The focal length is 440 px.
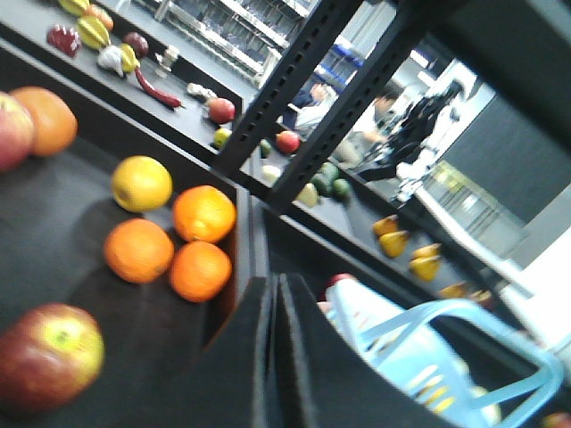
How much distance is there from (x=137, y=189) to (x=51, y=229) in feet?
0.434

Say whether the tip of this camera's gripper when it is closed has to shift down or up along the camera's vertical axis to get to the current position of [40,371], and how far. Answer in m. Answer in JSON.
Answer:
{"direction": "down", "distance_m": 0.090}

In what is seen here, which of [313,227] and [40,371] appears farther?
[313,227]

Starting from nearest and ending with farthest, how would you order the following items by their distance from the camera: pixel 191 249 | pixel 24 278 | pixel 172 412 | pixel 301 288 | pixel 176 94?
1. pixel 172 412
2. pixel 301 288
3. pixel 24 278
4. pixel 191 249
5. pixel 176 94

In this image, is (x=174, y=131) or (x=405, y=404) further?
(x=174, y=131)

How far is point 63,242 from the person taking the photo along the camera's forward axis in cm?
52.4

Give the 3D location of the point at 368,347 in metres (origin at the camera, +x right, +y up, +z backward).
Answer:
(0.098, -0.158, -0.461)

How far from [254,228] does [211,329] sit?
22.8cm

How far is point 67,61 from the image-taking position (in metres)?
0.816

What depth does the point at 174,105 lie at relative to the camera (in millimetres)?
1198

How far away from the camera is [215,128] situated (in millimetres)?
1303

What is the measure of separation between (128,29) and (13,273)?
1180mm

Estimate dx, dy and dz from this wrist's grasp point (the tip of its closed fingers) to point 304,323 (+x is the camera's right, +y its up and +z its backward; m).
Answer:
(0.006, 0.002, 0.025)

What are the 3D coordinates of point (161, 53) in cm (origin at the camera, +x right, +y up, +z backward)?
(-37.1, 47.2, -146.4)

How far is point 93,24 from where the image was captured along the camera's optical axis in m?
1.191

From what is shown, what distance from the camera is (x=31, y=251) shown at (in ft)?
1.580

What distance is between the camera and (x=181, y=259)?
1.852 ft

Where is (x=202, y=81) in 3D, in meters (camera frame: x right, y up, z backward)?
(-0.245, 0.394, -1.523)

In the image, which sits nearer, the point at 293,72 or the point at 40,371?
the point at 40,371

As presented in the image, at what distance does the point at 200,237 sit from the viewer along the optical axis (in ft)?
2.175

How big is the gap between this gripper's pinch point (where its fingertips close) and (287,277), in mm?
9

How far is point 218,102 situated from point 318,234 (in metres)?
0.568

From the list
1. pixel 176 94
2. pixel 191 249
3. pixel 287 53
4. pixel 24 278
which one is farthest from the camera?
pixel 176 94

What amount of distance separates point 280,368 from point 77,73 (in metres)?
0.844

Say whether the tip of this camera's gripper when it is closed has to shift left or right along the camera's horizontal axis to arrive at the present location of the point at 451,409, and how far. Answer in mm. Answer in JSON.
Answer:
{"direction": "right", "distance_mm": 209}

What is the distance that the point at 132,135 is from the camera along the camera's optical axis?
77.0 centimetres

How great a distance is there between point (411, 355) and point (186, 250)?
0.334 metres
